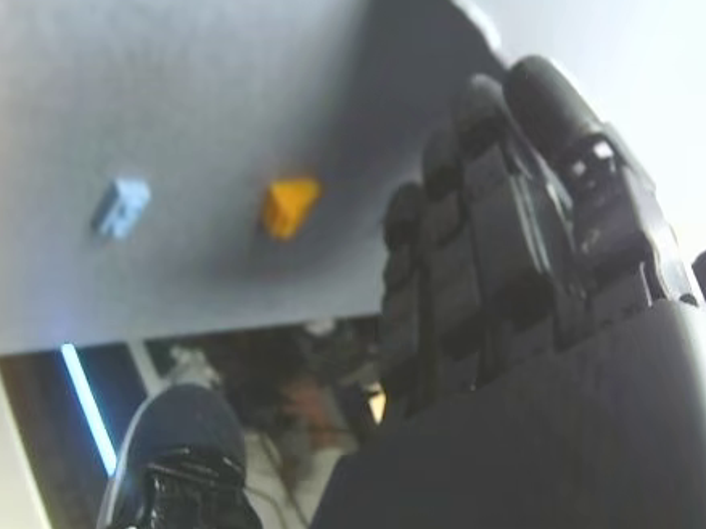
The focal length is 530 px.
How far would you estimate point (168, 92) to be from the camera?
0.26 m

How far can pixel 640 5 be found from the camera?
0.16 metres

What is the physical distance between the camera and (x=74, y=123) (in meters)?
0.25

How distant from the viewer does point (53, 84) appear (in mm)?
231

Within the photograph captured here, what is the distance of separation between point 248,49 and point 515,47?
0.12m

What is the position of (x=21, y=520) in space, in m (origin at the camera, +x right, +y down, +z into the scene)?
(-0.302, 0.236, 0.516)

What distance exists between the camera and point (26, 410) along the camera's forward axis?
57.3 cm

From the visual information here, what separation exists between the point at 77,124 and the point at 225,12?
0.08 metres

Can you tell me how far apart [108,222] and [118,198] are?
1.7cm

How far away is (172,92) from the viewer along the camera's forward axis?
0.849 ft

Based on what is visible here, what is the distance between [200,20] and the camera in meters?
0.23

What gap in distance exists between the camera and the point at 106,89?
24.3cm

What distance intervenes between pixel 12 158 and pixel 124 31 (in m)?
0.08

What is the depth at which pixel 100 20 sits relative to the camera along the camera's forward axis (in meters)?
0.22

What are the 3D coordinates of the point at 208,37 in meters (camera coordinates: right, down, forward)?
(-0.060, -0.095, 0.241)

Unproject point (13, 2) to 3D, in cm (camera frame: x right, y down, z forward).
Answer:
(-11.2, -8.7, 19.9)
